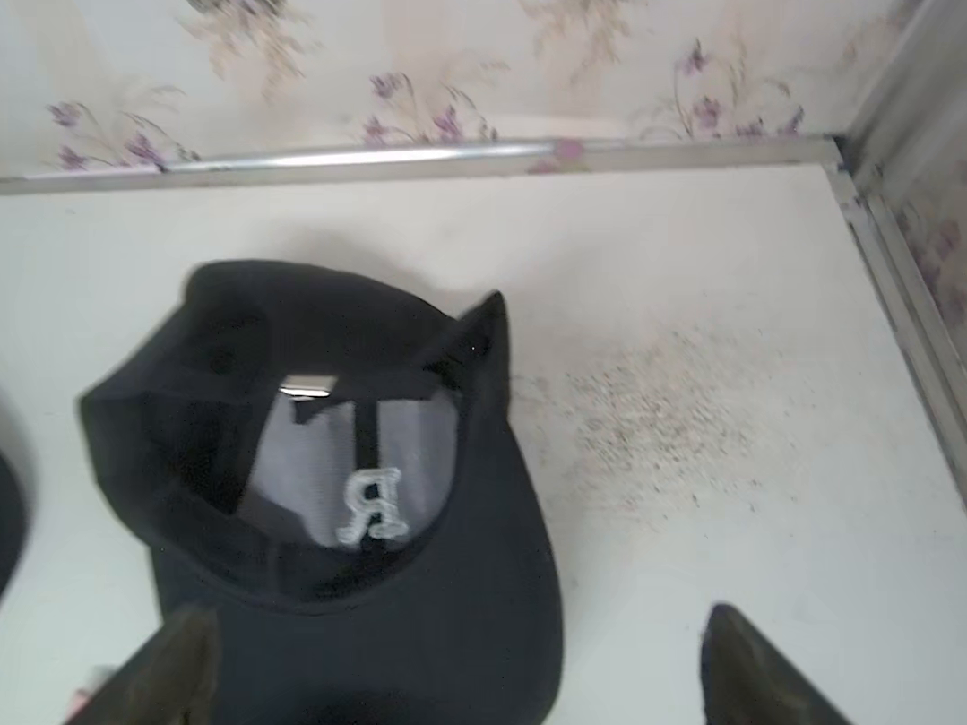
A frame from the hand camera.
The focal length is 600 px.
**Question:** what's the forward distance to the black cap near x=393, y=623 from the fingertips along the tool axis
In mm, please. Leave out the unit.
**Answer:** 108

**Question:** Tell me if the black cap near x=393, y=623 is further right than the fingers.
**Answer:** no

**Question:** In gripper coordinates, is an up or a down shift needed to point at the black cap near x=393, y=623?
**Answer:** down

